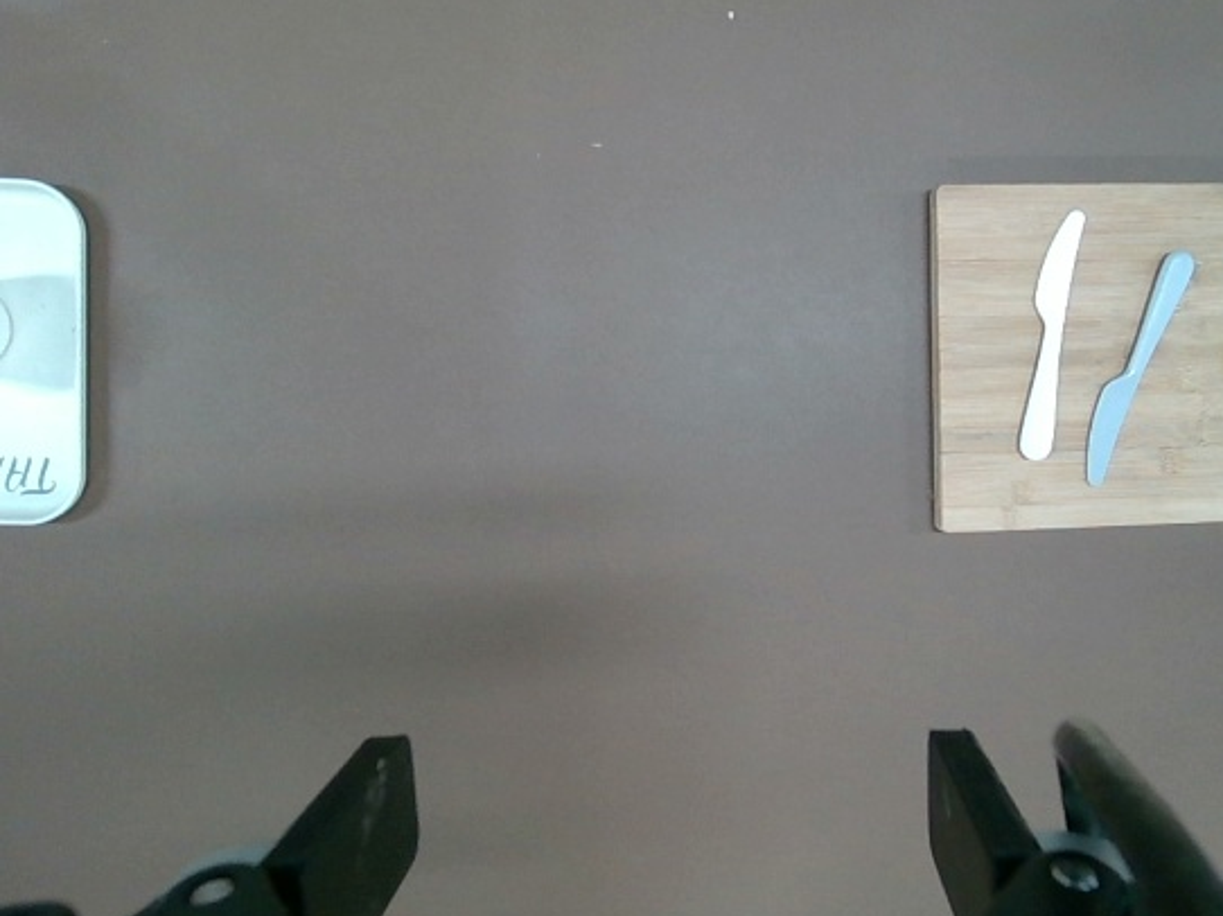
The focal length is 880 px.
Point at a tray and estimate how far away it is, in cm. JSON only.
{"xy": [34, 368], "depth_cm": 55.9}
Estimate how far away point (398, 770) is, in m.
0.14
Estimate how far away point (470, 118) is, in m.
0.58
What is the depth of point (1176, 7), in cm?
61.2
